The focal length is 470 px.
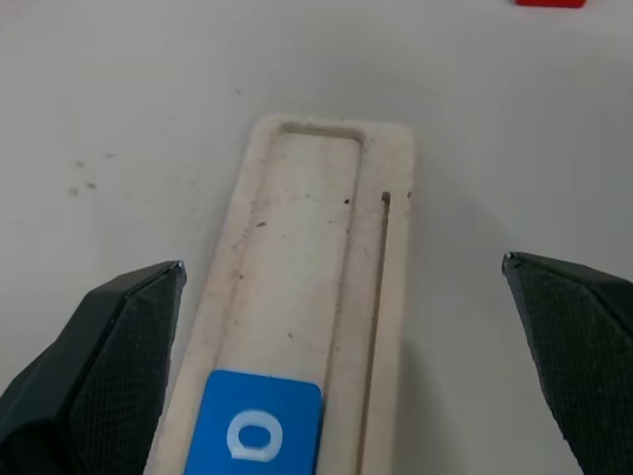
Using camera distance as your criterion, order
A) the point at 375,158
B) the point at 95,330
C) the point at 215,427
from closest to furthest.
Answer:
the point at 95,330 < the point at 215,427 < the point at 375,158

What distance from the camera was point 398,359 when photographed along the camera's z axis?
13.5 centimetres

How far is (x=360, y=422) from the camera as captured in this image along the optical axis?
126mm

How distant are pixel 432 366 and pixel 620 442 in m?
0.069

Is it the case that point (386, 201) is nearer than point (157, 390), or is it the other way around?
point (157, 390)

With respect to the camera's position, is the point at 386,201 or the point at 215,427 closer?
the point at 215,427

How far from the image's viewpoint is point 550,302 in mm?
85

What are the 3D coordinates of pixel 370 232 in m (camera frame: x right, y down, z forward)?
(0.018, -0.002, 0.159)

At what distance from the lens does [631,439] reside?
6.4cm

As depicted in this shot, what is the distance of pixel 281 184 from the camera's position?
6.75 inches

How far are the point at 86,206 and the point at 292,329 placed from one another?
0.094 metres

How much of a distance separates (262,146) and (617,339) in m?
0.140

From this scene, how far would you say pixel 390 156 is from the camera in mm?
174

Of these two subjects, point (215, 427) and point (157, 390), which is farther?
point (215, 427)

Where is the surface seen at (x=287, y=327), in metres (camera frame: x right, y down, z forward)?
(-0.009, 0.028, 0.142)

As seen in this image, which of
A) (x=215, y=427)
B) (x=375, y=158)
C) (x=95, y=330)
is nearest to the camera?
(x=95, y=330)

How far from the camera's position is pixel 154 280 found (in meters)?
0.086

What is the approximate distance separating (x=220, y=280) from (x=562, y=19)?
0.660 ft

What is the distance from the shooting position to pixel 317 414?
0.384ft

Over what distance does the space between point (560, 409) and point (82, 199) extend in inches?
6.59

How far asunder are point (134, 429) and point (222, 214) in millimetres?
103

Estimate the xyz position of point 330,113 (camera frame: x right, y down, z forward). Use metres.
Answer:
(0.006, -0.050, 0.188)

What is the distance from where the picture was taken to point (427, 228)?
0.520 ft
